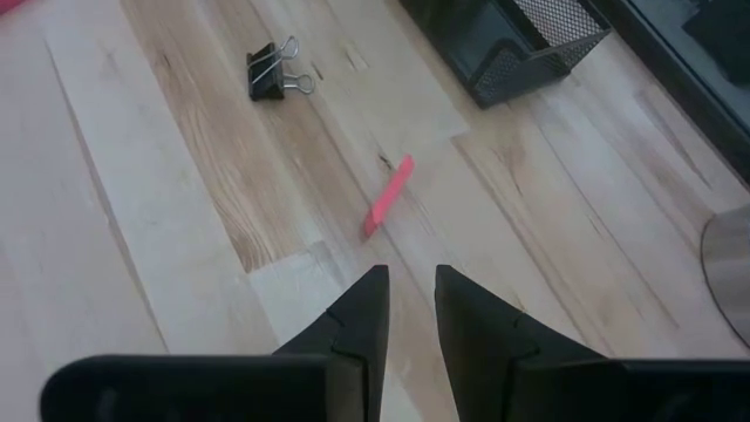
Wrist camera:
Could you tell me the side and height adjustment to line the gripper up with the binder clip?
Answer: left: 2.9 in, up: 2.0 in
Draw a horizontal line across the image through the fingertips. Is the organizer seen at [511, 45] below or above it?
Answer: above
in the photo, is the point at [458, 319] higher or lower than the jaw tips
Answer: lower
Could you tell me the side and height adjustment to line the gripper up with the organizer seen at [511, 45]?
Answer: right: 2.9 in, up: 2.8 in
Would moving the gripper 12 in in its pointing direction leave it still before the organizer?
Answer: no
